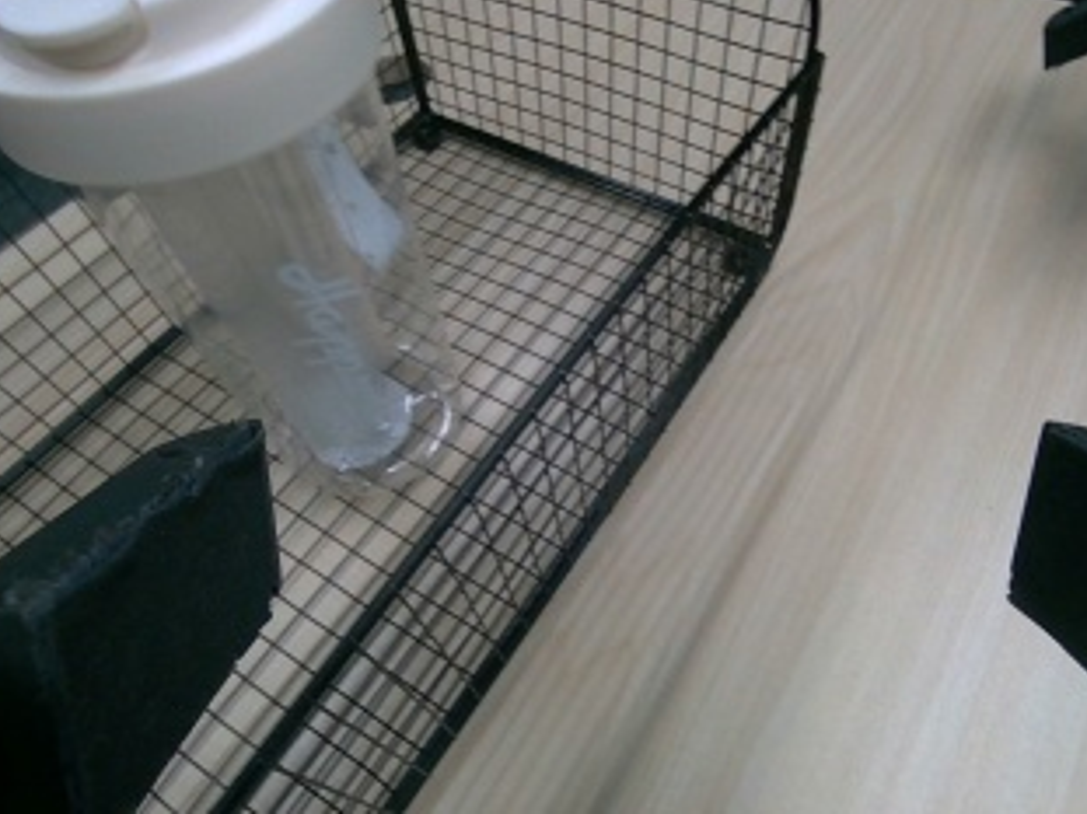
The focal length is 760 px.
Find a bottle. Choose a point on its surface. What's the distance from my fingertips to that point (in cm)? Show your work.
Where the fingertips would meet: at (641, 445), depth ~ 11.4 cm
Bottle: at (173, 89), depth ~ 13.3 cm
Forward = object depth - fingertip depth = 13.3 - 11.4 = 1.9 cm
Right of the fingertips ~ -8.1 cm
Down from the fingertips ~ -6.2 cm
Straight-line distance = sqrt(forward**2 + right**2 + down**2) = sqrt(1.9**2 + (-8.1)**2 + (-6.2)**2) = 10.4 cm
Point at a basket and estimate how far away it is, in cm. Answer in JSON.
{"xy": [599, 96], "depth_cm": 42.0}
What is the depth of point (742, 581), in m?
0.263
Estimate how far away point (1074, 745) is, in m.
0.226
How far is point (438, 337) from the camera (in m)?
0.245
